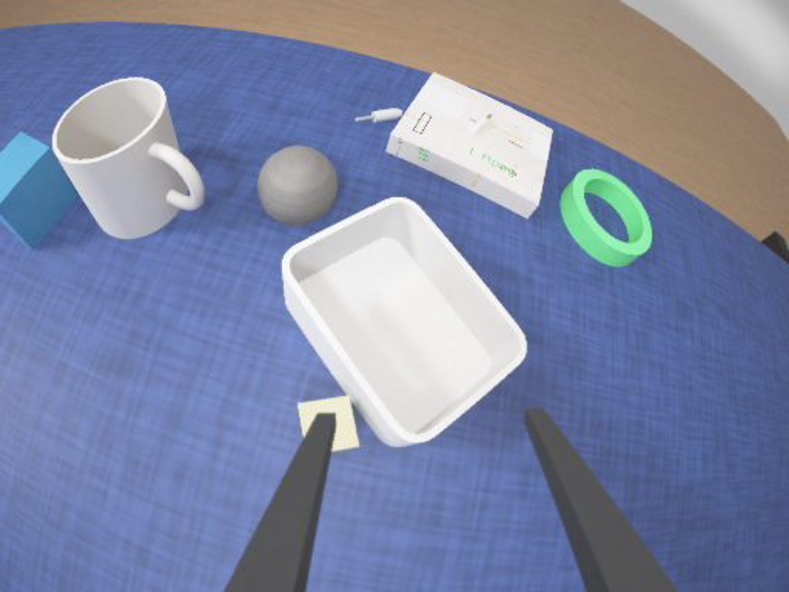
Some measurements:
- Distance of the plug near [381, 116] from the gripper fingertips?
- 30.4 cm.
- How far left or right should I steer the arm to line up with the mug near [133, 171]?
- Left: 17.6 cm.
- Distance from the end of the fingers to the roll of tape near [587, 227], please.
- 27.8 cm.
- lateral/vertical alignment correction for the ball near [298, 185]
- Left: 7.4 cm; up: 6.1 cm.
